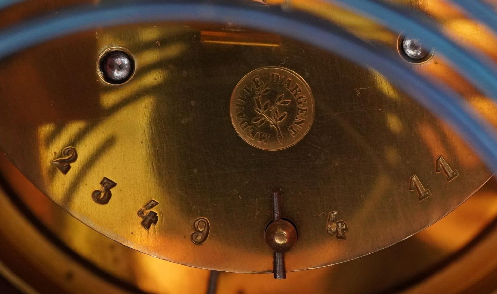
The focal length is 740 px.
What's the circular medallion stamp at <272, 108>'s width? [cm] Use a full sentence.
Edge to edge, the circular medallion stamp at <272, 108> spans 1.1cm.
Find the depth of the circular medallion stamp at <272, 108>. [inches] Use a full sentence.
The circular medallion stamp at <272, 108> is at a depth of 3.7in.
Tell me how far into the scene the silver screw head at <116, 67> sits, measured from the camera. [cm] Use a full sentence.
From the lens, the silver screw head at <116, 67> is about 9.2cm away.
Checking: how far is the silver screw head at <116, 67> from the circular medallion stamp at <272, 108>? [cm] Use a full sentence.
A string stretched from the silver screw head at <116, 67> to the circular medallion stamp at <272, 108> would measure 2.0cm.
